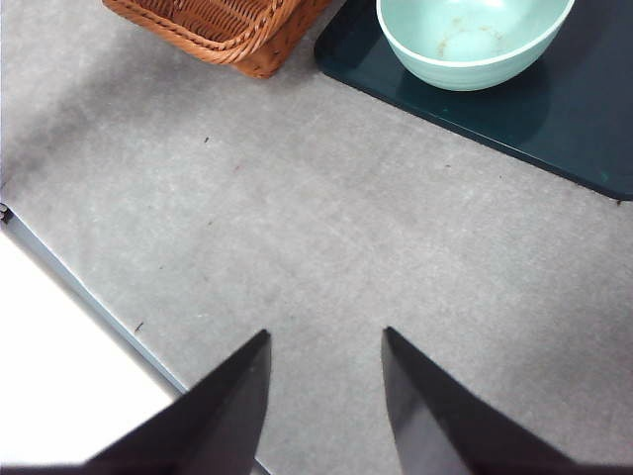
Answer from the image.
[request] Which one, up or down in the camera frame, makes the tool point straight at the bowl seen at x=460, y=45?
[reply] up
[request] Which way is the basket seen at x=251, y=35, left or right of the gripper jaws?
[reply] left
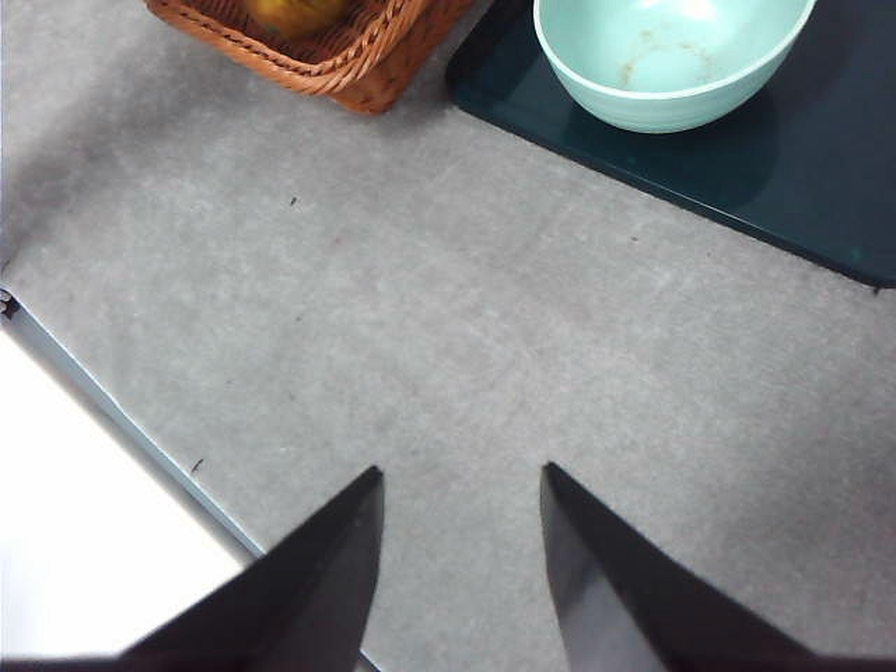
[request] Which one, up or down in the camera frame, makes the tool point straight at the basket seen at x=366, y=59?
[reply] up
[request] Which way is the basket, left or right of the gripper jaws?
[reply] left
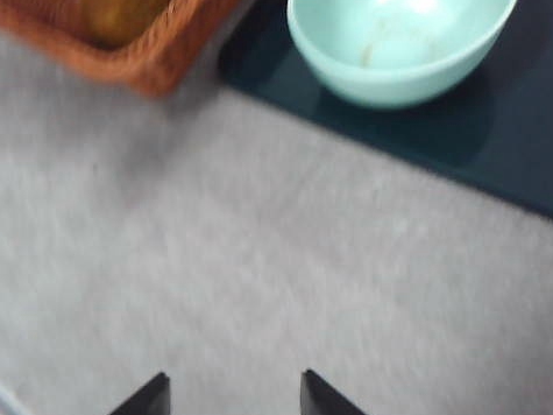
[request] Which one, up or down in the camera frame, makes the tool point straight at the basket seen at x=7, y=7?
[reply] up
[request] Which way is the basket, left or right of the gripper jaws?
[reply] left
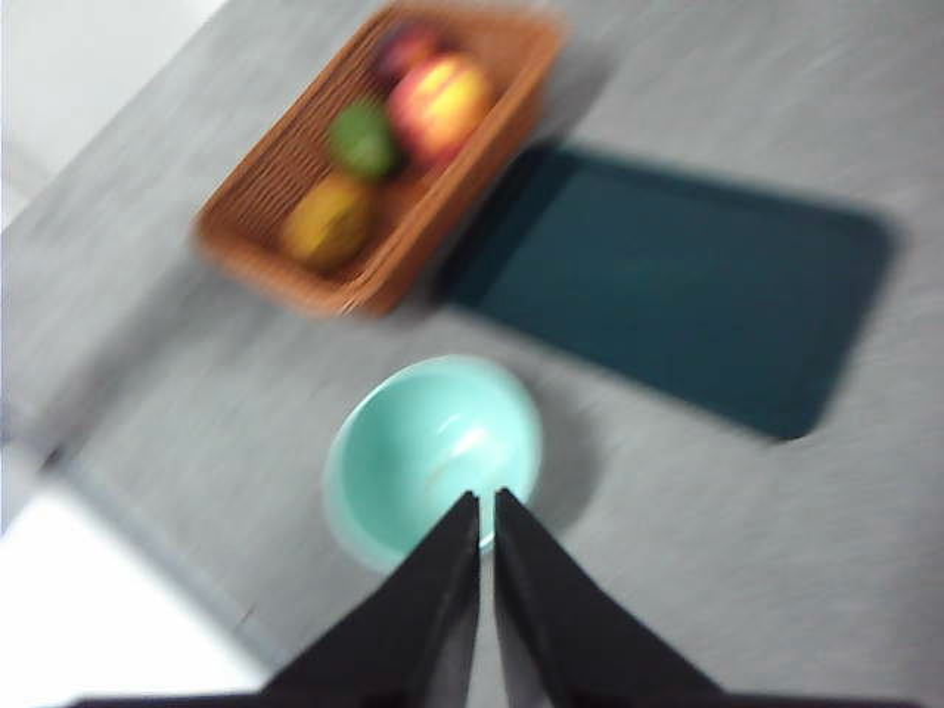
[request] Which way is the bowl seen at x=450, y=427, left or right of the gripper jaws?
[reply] left
